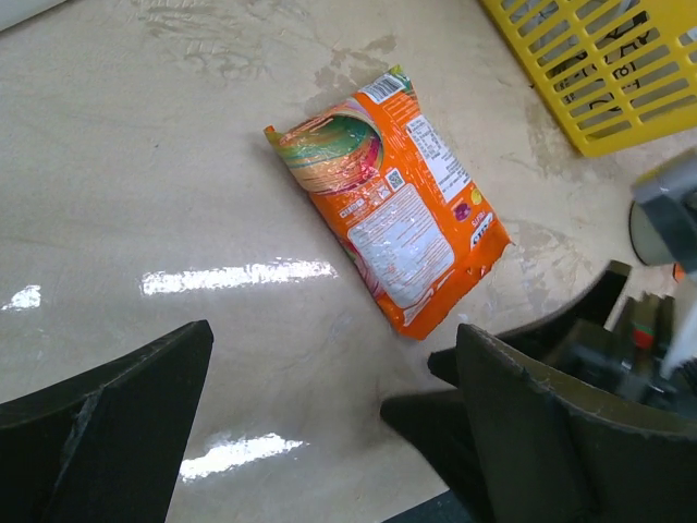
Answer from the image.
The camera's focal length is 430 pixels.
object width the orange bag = 15 cm
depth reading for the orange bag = 27 cm
